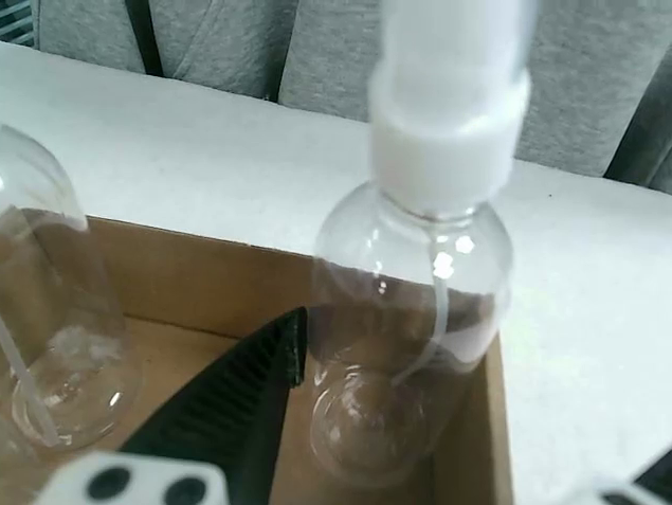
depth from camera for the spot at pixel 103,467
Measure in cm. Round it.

7

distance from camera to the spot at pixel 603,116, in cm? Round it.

27

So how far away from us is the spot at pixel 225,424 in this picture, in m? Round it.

0.09

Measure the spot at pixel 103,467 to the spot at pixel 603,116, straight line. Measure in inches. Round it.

12

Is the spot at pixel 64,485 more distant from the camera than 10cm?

No

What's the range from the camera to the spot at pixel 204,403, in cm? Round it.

9

